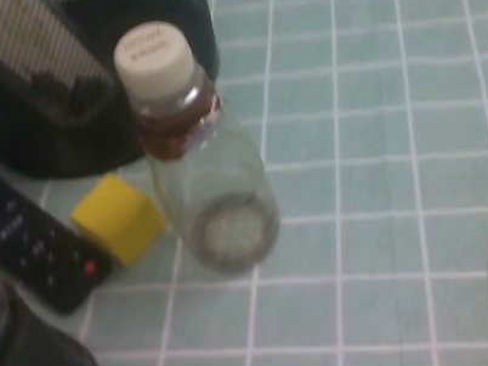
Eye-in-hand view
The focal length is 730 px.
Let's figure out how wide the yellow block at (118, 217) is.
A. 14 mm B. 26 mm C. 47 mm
C.
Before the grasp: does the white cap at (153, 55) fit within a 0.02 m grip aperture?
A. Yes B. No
B.
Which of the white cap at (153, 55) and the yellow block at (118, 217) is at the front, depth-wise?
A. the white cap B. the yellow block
A.
